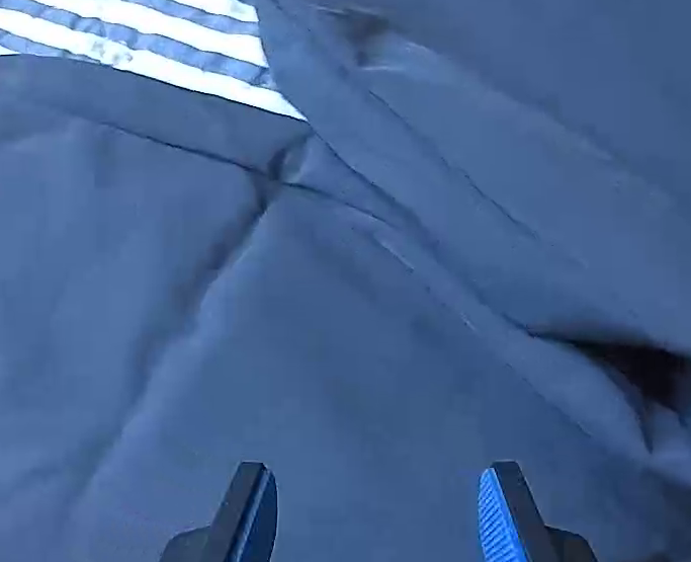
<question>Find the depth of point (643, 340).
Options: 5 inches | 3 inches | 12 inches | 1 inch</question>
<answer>5 inches</answer>
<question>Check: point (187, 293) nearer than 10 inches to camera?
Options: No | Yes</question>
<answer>Yes</answer>
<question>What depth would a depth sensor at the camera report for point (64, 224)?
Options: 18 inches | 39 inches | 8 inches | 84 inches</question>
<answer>8 inches</answer>
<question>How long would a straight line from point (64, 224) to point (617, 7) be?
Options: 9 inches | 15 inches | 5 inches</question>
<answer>9 inches</answer>
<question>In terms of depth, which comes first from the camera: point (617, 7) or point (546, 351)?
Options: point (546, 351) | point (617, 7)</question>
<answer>point (546, 351)</answer>
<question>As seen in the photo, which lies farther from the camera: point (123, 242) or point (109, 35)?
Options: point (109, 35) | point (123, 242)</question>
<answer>point (109, 35)</answer>
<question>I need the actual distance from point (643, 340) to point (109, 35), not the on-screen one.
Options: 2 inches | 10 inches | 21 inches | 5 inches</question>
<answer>10 inches</answer>
